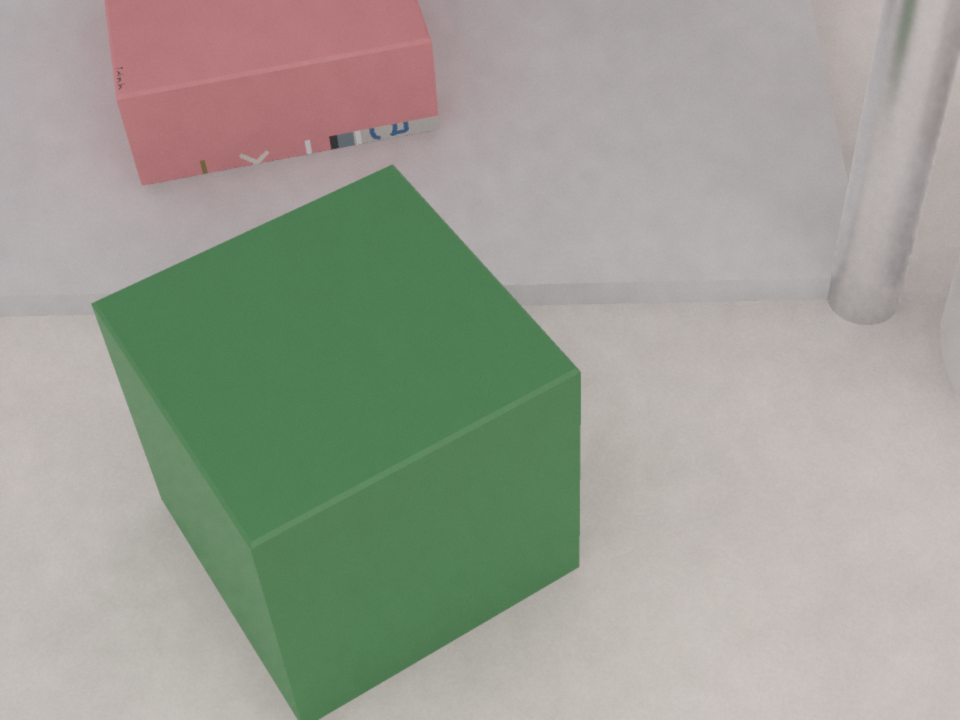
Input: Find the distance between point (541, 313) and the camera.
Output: 0.349 m
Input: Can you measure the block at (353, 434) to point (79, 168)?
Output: 0.161 m
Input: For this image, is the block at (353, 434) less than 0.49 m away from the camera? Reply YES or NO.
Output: YES
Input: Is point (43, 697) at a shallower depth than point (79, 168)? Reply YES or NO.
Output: YES
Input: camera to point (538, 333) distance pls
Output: 0.262 m
